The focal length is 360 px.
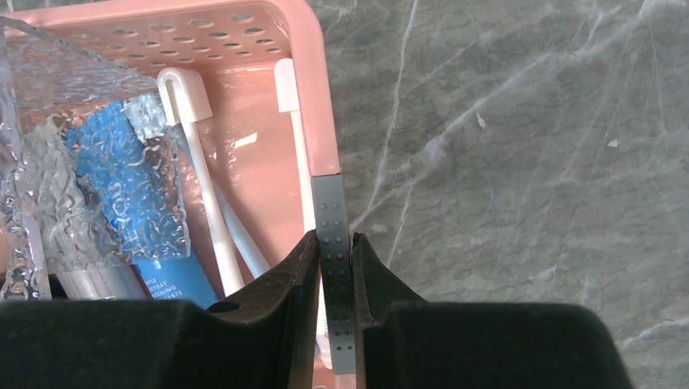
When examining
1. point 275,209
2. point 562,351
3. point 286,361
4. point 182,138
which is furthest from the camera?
point 275,209

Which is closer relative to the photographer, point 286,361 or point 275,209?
point 286,361

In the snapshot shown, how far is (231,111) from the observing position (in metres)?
0.200

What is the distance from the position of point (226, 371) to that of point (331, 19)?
7.46 inches

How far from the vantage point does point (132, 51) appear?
15.3 cm

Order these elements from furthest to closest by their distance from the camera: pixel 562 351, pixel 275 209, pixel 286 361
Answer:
pixel 275 209 → pixel 286 361 → pixel 562 351

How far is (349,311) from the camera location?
0.135 metres

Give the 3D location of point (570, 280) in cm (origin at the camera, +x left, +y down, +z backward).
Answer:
(-13.9, 5.3, -21.9)

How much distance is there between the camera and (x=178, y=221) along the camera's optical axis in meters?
0.200

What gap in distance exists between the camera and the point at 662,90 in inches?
7.66

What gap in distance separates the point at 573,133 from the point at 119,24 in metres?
0.222

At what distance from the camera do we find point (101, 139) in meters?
0.192

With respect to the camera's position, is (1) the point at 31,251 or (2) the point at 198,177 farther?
(2) the point at 198,177

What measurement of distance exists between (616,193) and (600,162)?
0.022m

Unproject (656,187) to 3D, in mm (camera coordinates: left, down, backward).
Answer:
(-182, -4, -205)

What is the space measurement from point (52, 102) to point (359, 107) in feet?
0.508

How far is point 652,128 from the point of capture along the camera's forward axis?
19.9cm

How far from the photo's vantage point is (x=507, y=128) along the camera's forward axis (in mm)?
202

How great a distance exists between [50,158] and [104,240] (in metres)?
0.054

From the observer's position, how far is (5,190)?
0.365ft

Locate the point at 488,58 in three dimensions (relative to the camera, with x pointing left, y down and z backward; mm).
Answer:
(-79, -74, -195)

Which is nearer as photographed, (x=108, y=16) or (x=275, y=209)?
(x=108, y=16)

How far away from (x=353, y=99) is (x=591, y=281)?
182 millimetres
